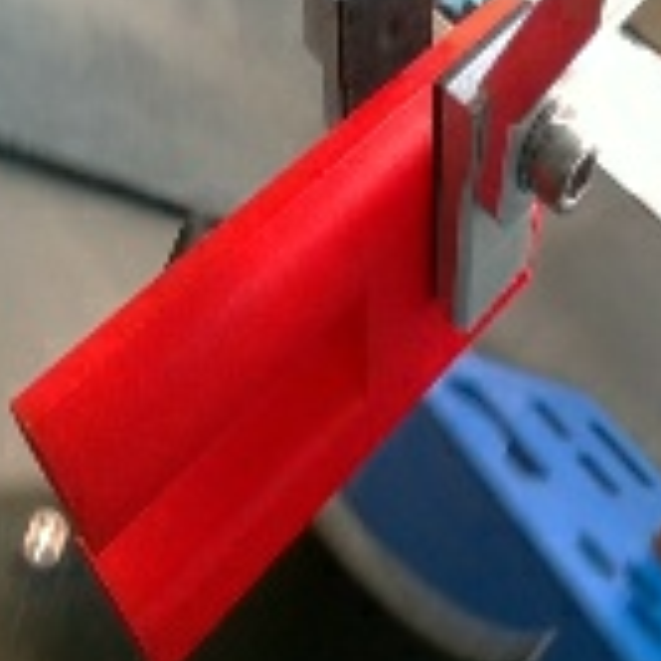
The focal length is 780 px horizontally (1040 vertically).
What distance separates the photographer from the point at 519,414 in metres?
0.360

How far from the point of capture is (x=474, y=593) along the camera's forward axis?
0.277 m

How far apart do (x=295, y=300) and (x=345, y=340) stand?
23 millimetres

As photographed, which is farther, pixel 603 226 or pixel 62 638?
pixel 603 226

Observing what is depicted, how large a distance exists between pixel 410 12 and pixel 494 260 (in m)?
0.037

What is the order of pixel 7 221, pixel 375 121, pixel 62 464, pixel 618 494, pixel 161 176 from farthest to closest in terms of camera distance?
pixel 161 176, pixel 618 494, pixel 7 221, pixel 375 121, pixel 62 464

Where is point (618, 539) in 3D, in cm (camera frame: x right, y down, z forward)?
(12.1, 6.6, 31.5)

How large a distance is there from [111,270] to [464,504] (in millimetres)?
169

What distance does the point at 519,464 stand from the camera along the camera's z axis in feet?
1.096

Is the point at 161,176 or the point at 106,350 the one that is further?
the point at 161,176

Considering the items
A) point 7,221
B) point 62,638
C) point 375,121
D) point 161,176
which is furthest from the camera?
point 161,176

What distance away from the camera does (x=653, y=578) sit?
1.010 ft

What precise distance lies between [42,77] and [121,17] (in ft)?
0.200

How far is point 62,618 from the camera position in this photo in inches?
7.22

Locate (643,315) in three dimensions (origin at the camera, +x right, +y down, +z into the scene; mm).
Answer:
(230, -8, 555)

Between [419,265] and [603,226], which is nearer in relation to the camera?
[419,265]

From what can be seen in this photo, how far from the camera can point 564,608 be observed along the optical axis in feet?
0.833

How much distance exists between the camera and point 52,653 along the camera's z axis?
0.573 feet

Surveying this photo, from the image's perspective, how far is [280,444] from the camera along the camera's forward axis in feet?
0.458

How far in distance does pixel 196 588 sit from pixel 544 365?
0.485m

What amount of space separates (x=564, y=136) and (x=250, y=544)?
0.073m

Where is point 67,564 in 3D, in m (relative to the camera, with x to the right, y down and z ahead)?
(-0.065, 0.044, 0.196)

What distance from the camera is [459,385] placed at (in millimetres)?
345
